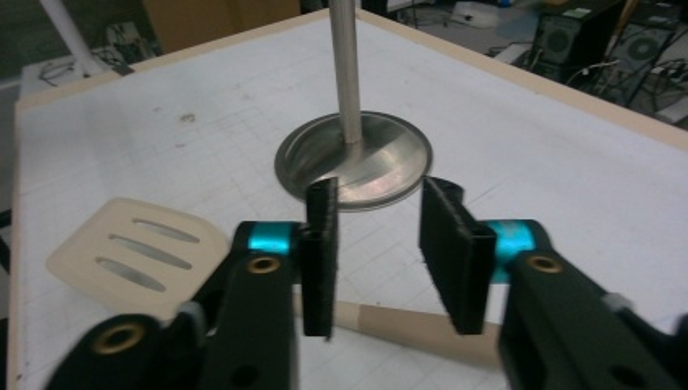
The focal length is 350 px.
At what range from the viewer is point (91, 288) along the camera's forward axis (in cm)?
22.1

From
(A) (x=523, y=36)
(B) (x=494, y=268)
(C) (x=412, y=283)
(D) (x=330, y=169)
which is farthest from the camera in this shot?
(A) (x=523, y=36)

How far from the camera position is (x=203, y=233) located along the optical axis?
0.248 m

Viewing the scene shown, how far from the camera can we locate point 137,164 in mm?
349

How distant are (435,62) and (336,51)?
0.821ft

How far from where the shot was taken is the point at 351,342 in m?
0.208

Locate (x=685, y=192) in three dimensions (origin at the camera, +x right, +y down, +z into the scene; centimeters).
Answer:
(26.6, -0.1, 27.4)

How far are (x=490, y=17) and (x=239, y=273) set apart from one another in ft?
9.148

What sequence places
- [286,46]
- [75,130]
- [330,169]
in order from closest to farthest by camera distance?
[330,169], [75,130], [286,46]

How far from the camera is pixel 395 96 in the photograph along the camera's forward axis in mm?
409

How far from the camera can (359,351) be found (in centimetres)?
20.4

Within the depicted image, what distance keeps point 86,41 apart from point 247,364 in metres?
2.621

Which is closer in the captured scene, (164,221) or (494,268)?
(494,268)

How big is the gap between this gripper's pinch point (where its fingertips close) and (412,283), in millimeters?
136

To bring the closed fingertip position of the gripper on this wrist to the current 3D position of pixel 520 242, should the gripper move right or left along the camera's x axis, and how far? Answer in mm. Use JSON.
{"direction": "right", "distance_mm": 27}

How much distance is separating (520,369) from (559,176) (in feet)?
0.923

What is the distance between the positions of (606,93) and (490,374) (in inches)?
66.00

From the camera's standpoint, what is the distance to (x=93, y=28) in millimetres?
2014

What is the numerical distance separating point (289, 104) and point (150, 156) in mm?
160

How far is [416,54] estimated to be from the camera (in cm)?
49.1

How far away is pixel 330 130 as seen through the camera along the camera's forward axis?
36.2cm

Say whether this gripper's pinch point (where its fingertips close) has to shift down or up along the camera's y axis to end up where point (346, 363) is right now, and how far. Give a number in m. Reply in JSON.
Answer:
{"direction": "down", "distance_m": 0.089}

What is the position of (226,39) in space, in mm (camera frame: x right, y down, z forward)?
(-213, -279, 636)

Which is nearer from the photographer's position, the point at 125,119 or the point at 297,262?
the point at 297,262

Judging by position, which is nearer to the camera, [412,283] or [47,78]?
[412,283]

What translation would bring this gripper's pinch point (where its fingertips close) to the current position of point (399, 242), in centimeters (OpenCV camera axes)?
(3.2, 2.9, 14.5)

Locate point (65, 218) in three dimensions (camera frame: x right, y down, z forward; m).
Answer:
(-0.240, 0.021, 0.302)
